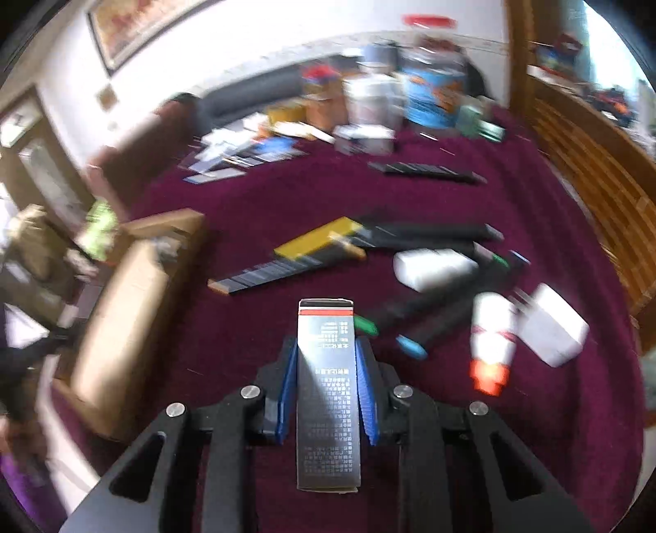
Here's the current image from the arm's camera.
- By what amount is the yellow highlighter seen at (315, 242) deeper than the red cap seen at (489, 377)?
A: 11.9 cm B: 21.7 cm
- A: 11.9 cm
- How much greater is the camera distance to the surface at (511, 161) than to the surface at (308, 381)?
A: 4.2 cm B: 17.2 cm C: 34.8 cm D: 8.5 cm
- B: 17.2 cm
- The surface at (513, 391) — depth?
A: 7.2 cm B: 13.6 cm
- B: 13.6 cm
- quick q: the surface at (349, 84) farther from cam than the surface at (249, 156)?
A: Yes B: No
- B: No
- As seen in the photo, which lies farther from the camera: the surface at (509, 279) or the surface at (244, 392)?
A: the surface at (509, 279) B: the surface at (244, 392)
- A: the surface at (509, 279)
